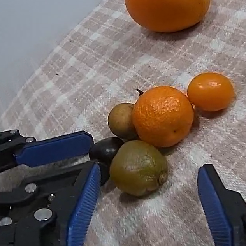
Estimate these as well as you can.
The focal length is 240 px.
How wide is the green fruit at (139, 168), so I know how far to open the claw (cm)? Tell me briefly. It's about 3 cm across.
